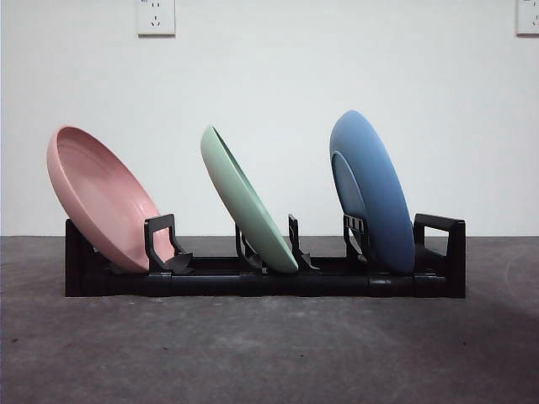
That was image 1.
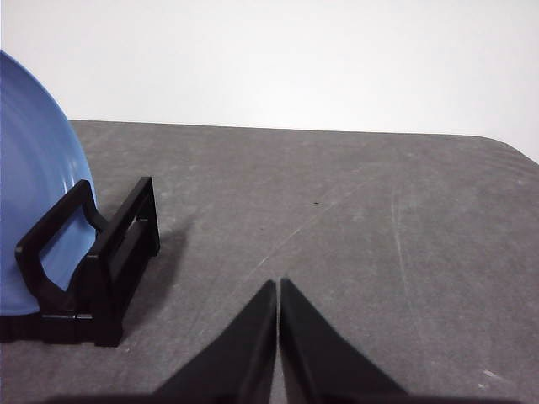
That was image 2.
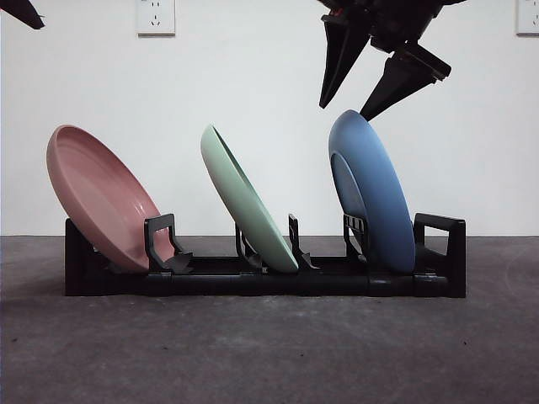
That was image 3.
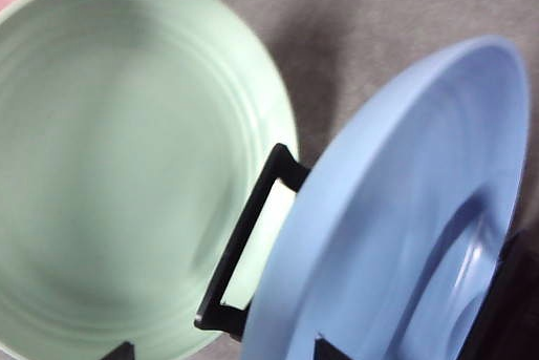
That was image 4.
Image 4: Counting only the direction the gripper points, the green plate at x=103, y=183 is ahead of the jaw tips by fourteen centimetres.
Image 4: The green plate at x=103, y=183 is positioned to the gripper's left.
